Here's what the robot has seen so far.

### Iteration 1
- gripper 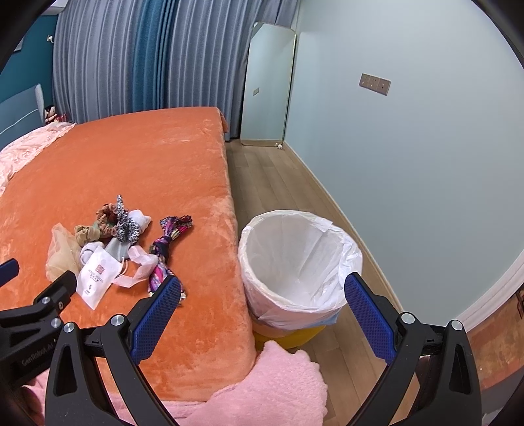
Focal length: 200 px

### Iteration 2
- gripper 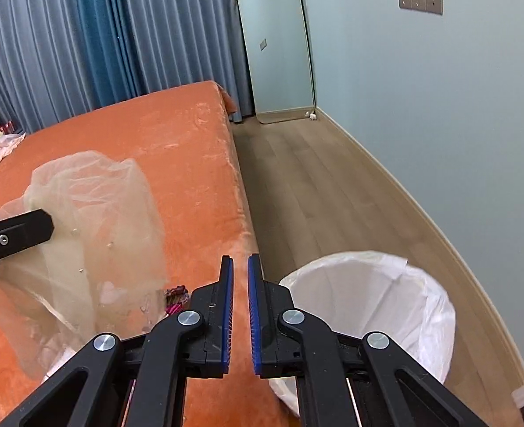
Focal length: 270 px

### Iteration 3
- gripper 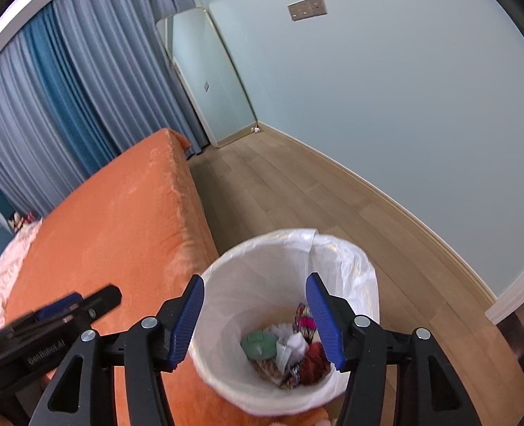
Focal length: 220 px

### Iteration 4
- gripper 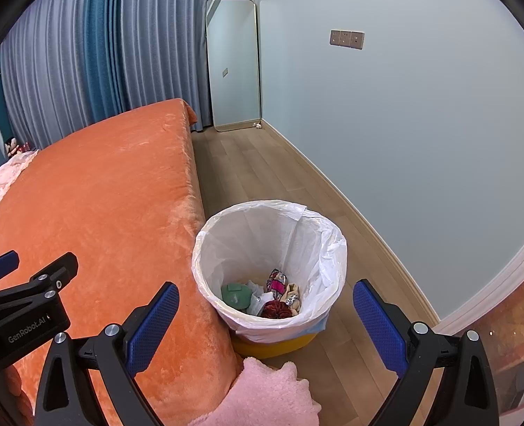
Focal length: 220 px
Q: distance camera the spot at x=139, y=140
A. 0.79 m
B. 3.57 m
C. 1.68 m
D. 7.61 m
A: A.
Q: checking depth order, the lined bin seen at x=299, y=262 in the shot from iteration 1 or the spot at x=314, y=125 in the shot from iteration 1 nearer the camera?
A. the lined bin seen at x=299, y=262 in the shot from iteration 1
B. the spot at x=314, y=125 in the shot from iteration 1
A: A.
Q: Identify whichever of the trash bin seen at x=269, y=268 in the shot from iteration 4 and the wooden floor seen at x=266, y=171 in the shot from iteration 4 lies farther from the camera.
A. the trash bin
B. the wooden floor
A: B.
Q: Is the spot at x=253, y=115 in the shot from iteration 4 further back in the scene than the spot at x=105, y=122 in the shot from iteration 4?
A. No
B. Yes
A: B.
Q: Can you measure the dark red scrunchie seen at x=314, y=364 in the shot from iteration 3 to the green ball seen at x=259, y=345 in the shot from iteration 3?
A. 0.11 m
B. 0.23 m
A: A.
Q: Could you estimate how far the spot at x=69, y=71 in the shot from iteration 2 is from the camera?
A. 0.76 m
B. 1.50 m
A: B.
